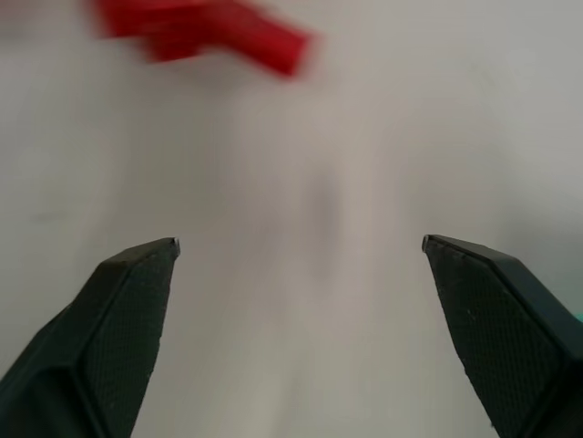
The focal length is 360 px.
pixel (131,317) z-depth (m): 0.071
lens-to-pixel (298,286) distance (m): 0.154
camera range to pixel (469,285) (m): 0.079
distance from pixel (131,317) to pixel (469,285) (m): 0.072
